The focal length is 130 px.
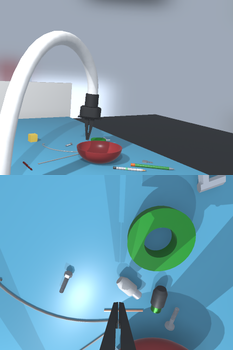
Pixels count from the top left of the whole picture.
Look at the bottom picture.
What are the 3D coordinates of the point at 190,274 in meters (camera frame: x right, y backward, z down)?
(0.095, -0.172, 0.016)

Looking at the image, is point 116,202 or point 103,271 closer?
point 116,202

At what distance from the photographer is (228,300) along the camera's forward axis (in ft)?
0.61

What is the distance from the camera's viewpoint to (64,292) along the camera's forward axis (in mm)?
204

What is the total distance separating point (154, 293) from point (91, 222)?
117 mm

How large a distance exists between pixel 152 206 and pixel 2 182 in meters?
0.15

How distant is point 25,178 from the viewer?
134 millimetres

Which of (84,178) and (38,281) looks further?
(38,281)

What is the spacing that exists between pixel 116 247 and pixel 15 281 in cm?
16.2

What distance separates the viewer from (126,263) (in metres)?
0.17

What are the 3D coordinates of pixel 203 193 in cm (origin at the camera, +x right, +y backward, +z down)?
(8.3, -12.8, -6.6)

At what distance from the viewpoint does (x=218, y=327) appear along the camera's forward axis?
0.21 metres

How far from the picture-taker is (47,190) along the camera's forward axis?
138 mm

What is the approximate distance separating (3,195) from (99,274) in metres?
0.14

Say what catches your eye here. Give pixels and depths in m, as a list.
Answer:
- bolt (67, 276): 0.177 m
- plug (128, 287): 0.169 m

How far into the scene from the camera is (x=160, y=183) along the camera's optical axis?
0.13 m

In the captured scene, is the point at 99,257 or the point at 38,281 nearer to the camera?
the point at 99,257

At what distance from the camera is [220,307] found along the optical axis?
0.19 m
